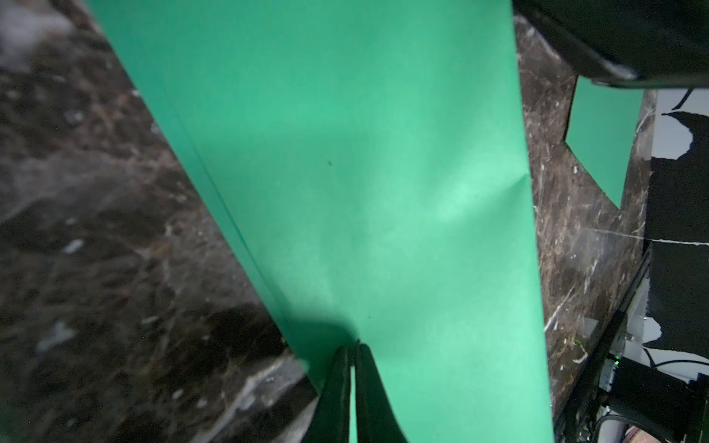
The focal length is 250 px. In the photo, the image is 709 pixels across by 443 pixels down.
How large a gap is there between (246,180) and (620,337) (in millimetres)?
450

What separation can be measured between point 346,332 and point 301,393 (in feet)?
0.079

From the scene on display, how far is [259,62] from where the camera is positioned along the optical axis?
63 millimetres

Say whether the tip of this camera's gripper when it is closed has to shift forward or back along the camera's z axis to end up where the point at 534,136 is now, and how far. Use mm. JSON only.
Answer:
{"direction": "forward", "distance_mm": 57}

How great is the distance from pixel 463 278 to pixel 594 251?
262mm

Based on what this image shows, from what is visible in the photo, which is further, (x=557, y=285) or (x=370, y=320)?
(x=557, y=285)

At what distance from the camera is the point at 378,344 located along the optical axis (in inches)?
3.79

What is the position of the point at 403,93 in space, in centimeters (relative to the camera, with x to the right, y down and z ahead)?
(1.8, -3.7, 8.0)

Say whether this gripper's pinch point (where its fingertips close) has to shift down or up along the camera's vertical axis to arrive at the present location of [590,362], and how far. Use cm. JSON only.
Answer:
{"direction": "down", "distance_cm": 11.2}

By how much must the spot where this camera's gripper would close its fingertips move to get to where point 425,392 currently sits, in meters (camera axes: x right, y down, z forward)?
(0.033, 0.021, 0.012)

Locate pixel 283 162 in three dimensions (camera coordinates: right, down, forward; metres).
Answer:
(-0.018, -0.014, 0.070)

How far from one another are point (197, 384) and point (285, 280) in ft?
0.113

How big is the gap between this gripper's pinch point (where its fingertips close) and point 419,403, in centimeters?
4.2

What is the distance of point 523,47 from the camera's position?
12.7cm

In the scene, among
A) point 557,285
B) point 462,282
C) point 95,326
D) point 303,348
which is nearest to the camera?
point 95,326

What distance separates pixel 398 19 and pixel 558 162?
0.175m

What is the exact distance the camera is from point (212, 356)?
6.9 centimetres

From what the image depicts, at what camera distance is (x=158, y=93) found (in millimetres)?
57

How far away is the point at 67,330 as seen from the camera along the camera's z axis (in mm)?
54

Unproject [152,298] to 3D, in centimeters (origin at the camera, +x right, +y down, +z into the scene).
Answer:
(-4.8, 1.9, 6.1)

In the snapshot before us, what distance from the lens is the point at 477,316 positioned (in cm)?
11.0

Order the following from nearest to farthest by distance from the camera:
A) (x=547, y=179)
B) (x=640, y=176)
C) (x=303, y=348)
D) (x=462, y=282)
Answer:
(x=303, y=348) → (x=462, y=282) → (x=547, y=179) → (x=640, y=176)

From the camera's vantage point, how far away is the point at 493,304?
0.115 m

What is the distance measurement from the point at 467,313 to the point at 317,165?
88 millimetres

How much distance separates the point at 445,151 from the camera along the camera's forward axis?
9.1cm

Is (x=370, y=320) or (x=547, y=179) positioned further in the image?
(x=547, y=179)

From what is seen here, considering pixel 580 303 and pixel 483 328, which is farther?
pixel 580 303
